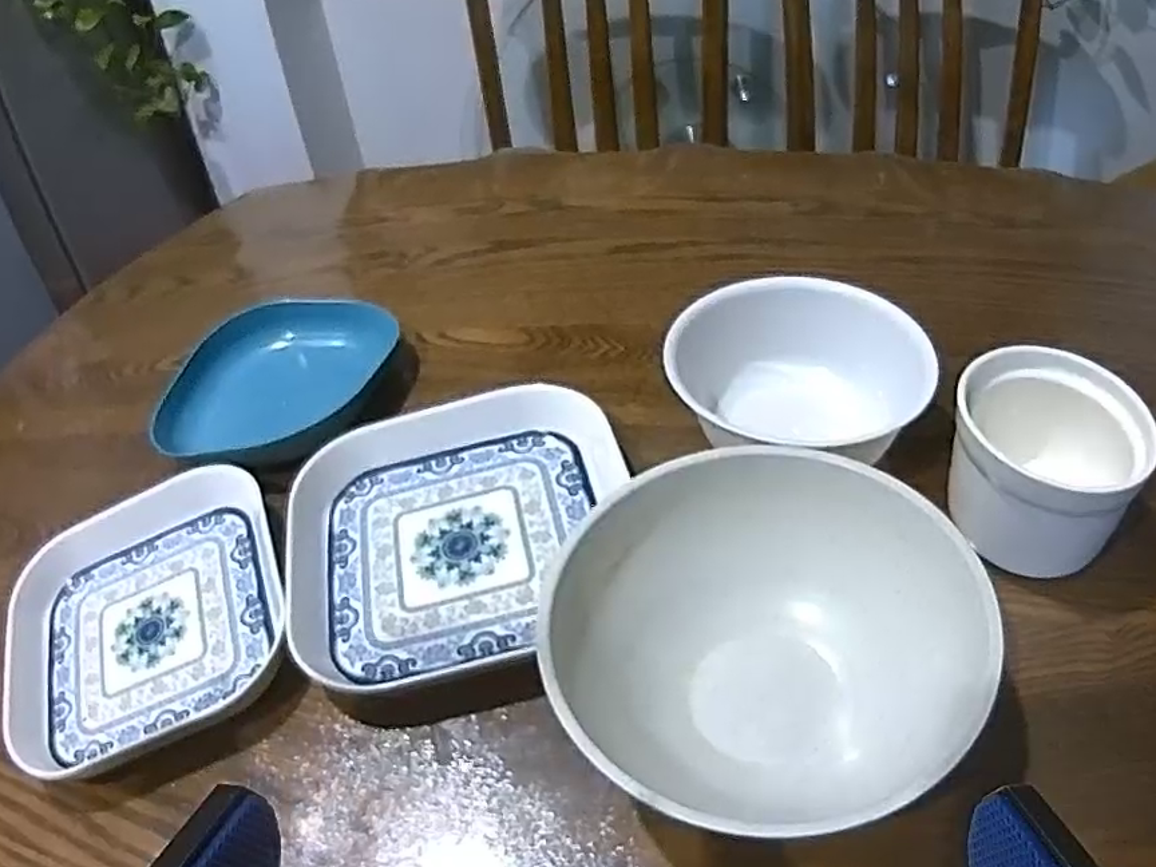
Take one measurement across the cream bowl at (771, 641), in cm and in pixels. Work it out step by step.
Physical size ≈ 14.3 cm
Edges: (538, 642), (1002, 642)
Apparent size = 1002 - 538 = 464 px
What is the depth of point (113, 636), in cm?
32.7
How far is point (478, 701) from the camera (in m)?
0.30
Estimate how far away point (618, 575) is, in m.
0.28
